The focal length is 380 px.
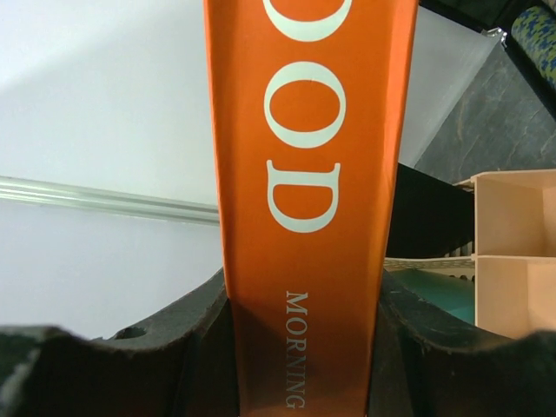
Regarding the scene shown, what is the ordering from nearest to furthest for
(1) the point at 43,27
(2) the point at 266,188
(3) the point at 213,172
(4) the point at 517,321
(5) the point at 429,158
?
(2) the point at 266,188, (4) the point at 517,321, (1) the point at 43,27, (5) the point at 429,158, (3) the point at 213,172

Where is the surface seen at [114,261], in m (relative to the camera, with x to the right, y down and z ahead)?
(-0.280, 0.090, 0.668)

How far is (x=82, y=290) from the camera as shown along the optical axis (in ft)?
2.05

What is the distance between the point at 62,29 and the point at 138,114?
5.64 inches

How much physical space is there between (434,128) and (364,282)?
1.932 ft

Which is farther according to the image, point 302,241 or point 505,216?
point 505,216

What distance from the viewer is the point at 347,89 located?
0.238 feet

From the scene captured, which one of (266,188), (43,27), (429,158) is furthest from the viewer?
(429,158)

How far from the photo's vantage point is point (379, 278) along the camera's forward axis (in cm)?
8.8

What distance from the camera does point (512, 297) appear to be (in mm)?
350

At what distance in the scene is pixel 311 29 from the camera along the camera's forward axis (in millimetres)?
70

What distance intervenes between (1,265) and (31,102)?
0.846 ft

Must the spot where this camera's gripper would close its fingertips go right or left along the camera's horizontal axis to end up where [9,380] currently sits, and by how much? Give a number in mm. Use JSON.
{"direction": "left", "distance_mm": 33}

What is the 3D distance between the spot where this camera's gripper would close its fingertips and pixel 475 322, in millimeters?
273

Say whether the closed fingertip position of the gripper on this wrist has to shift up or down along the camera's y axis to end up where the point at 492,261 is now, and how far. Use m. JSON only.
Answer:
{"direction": "down", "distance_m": 0.032}

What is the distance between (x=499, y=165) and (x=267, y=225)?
0.46 m

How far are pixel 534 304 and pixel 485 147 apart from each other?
0.22m

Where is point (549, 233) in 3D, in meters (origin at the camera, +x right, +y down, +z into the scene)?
(0.281, 0.026, 0.364)

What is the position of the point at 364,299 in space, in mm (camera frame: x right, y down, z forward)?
(21, 22, 89)

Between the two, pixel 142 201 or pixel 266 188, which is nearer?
pixel 266 188

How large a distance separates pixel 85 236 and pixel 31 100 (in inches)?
9.16

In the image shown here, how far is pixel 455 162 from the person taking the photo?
0.54m

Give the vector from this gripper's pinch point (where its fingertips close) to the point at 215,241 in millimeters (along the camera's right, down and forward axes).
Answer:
(-130, 46, 595)

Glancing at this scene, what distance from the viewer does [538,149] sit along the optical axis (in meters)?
0.39

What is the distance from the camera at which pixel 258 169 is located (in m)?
0.08

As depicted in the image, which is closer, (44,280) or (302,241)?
(302,241)

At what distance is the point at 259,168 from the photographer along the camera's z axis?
3.19 inches
